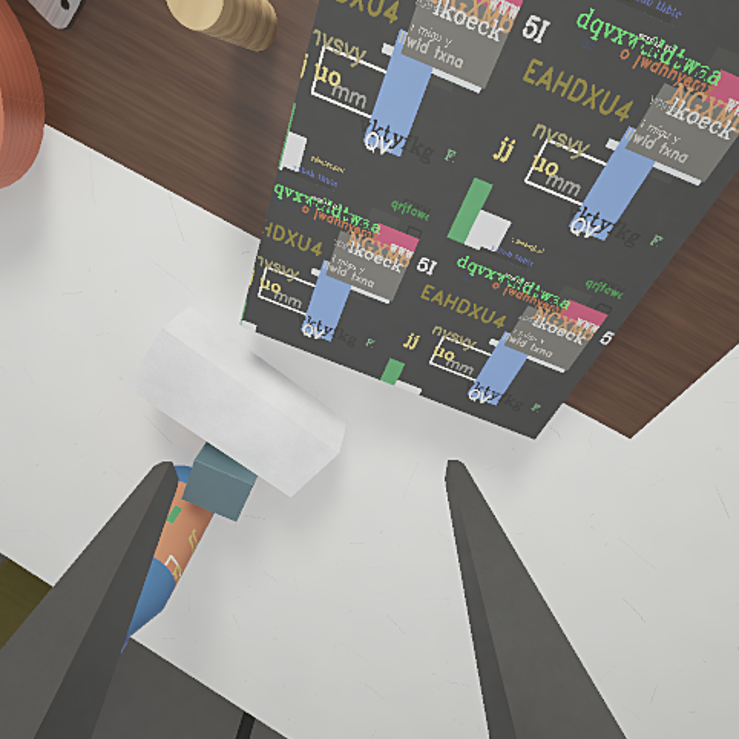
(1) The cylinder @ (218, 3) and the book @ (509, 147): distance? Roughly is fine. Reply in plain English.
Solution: Between the cylinder @ (218, 3) and the book @ (509, 147), the distance is 11 centimetres.
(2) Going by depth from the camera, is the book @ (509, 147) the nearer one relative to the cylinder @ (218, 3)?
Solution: No.
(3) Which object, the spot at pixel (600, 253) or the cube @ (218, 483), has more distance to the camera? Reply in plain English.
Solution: Between the cube @ (218, 483) and the spot at pixel (600, 253), the one that lies farther from the camera is the cube @ (218, 483).
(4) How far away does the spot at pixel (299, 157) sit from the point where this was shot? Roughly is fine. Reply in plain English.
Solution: The spot at pixel (299, 157) is at a depth of 18 centimetres.
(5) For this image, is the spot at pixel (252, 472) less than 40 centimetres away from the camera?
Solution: Yes.
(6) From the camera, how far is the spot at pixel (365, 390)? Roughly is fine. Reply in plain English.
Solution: The camera sees the spot at pixel (365, 390) at a depth of 26 centimetres.
